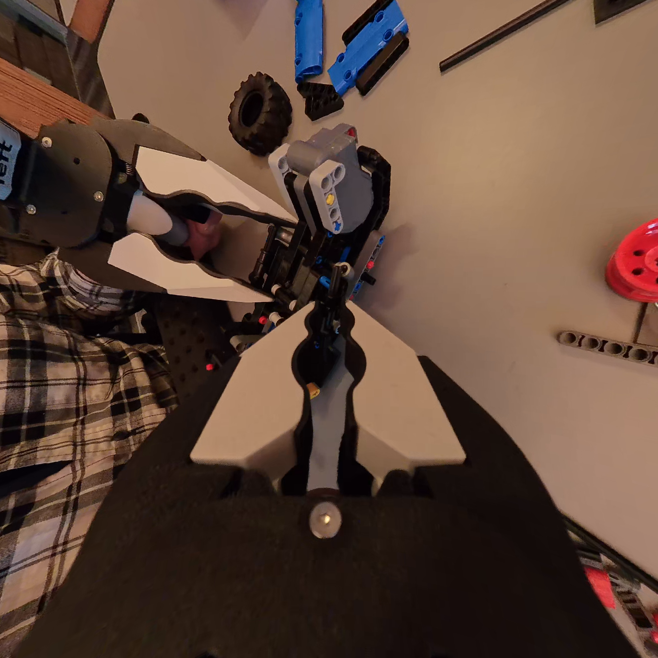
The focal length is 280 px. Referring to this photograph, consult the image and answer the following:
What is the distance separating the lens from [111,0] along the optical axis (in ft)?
1.41

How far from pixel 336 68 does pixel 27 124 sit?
0.58 metres

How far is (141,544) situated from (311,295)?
124 mm

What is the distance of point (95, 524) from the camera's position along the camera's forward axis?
0.05 metres

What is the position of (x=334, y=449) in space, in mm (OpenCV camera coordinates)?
(4, 92, 211)

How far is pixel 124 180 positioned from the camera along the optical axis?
16.6 cm

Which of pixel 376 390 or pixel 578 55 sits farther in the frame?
pixel 578 55

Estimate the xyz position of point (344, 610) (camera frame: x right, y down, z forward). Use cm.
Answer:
(0.2, 4.1, 4.0)

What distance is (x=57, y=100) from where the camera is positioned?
52.1 centimetres

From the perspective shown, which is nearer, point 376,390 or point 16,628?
point 376,390

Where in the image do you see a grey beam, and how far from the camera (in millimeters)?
(609, 347), 127 millimeters

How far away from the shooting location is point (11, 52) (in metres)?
2.47

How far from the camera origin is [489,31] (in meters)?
0.16

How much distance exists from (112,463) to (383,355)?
0.897 feet

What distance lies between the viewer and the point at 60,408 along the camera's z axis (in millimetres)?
249

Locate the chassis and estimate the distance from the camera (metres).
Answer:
[302, 256], 0.164 metres

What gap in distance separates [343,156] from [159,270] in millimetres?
127

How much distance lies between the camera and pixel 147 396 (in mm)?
290

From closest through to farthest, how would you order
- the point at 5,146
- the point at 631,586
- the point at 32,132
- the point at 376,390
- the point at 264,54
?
the point at 376,390 < the point at 631,586 < the point at 5,146 < the point at 264,54 < the point at 32,132
